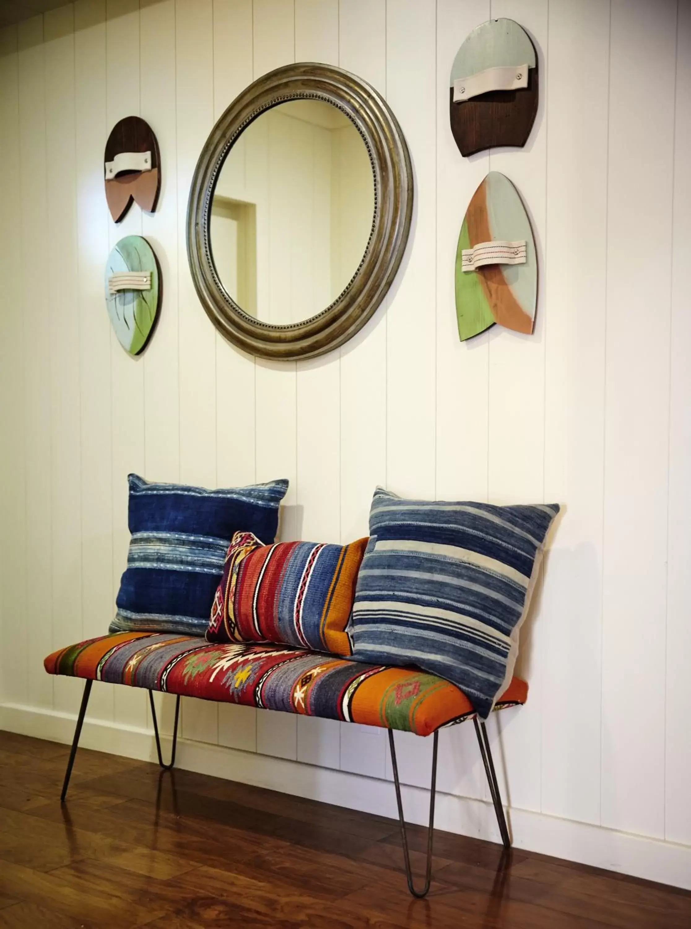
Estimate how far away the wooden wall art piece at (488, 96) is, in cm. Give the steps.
Opposite edges: (491, 20), (491, 149)
Physical span ≈ 33.7 cm
Span in pixels = 149 − 20 = 129 px
Focal length ≈ 960 px
Depth = focal length × physical span / span in pixels = 960 × 33.7 / 129 = 250.8 cm
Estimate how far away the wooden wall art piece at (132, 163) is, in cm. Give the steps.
Opposite edges: (119, 121), (123, 218)
Physical span ≈ 33.8 cm
Span in pixels = √((123 − 119)² + (218 − 121)²) = 97 px
Depth = focal length × physical span / span in pixels = 960 × 33.8 / 97 = 334.5 cm
